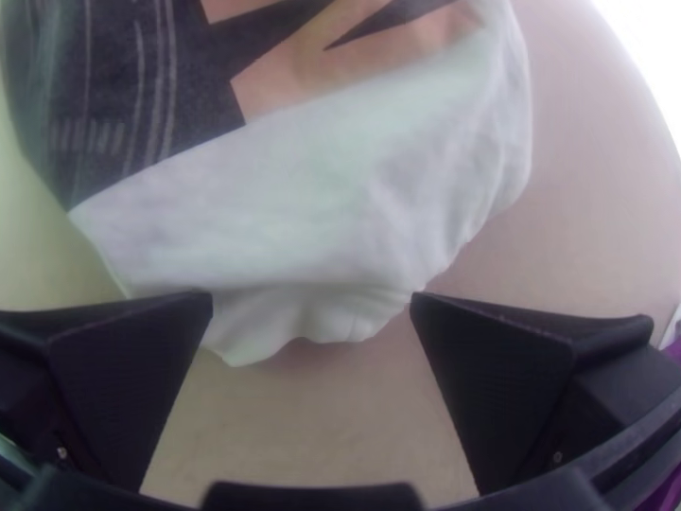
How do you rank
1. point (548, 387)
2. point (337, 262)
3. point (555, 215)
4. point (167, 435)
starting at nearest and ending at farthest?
point (548, 387) < point (337, 262) < point (167, 435) < point (555, 215)

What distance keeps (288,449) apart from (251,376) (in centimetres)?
4.8

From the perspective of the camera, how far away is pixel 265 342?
0.406 ft

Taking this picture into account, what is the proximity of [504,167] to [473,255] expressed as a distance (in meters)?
0.053

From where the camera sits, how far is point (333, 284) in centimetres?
11.5

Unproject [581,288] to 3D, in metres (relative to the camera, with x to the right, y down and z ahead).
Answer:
(0.165, 0.028, 0.178)

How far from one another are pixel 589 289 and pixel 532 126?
11.9 cm

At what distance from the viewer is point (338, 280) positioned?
11.3cm

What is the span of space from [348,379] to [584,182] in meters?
0.202

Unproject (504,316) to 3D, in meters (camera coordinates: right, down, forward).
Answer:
(0.037, 0.015, 0.066)

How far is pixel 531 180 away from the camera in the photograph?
17.1cm

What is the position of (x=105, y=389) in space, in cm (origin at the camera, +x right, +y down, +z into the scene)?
(-4.7, 3.0, 5.0)

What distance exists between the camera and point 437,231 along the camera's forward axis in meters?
0.123

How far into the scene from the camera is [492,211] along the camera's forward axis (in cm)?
15.8

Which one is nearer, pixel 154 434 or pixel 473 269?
pixel 154 434

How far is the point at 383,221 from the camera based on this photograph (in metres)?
0.111

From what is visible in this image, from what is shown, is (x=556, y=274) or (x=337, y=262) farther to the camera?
(x=556, y=274)

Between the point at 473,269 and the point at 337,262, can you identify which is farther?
the point at 473,269

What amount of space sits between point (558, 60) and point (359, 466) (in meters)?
0.313

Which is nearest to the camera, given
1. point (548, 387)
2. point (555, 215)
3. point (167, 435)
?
point (548, 387)

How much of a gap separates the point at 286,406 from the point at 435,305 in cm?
10.1

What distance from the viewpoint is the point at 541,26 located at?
176 mm

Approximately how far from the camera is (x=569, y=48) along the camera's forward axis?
180 millimetres
